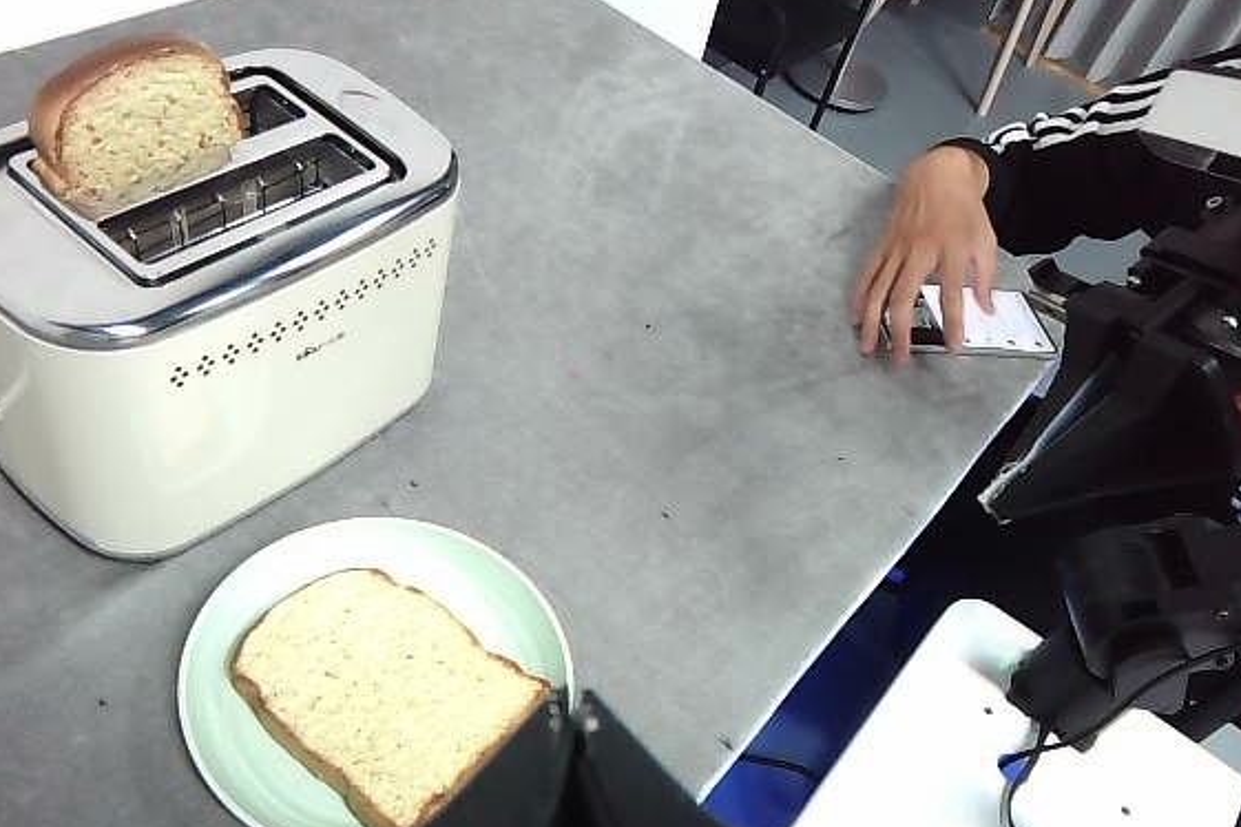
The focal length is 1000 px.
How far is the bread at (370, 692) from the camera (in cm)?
53.8
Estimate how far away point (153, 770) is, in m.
0.492
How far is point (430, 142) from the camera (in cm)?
53.8
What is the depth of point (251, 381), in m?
0.488
